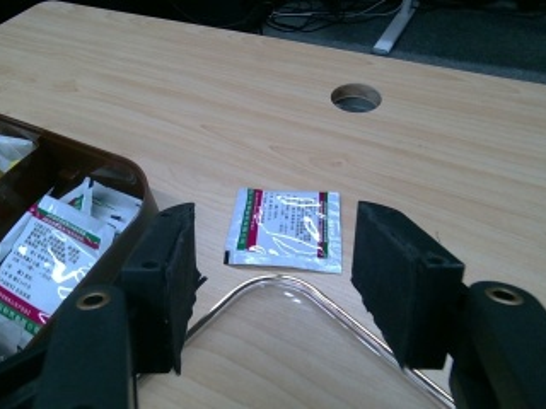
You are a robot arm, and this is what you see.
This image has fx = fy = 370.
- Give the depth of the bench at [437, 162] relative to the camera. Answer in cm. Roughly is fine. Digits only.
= 32
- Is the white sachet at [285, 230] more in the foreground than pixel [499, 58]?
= yes
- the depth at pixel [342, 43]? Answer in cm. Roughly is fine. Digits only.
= 170
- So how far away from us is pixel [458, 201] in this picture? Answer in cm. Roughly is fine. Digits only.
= 30
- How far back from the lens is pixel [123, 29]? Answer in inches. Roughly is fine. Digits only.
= 20
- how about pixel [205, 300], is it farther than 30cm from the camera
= no
